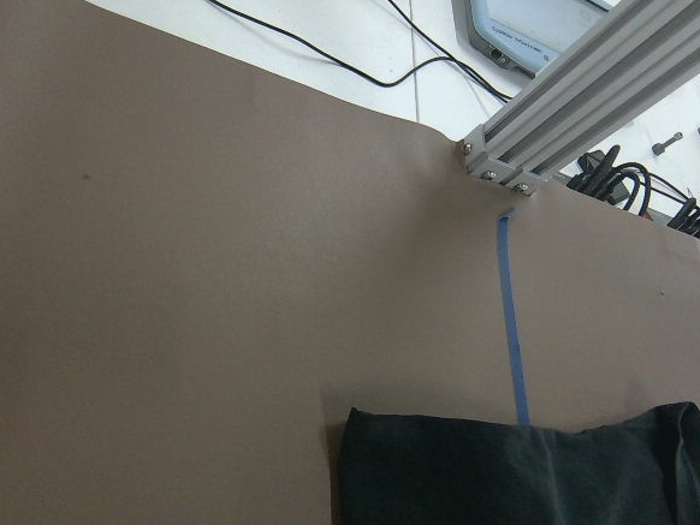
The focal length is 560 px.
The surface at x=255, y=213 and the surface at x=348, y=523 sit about 17 centimeters from each other.
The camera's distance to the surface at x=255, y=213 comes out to 32 centimeters.
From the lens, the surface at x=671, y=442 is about 41 centimeters away.
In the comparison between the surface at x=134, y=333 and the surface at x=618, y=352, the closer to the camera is the surface at x=134, y=333.
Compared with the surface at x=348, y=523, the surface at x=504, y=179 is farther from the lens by 16 centimeters.
